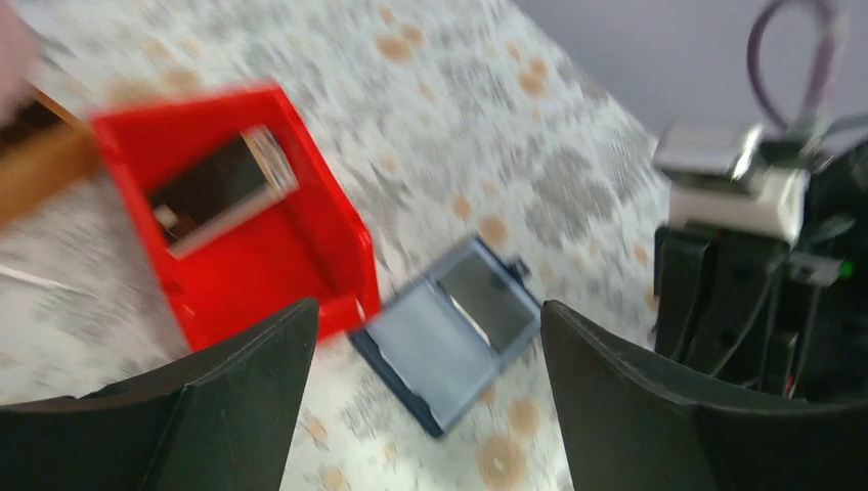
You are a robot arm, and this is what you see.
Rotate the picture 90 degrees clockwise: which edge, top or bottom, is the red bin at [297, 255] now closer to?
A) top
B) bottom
A) top
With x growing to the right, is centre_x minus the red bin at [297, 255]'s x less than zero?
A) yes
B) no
B) no
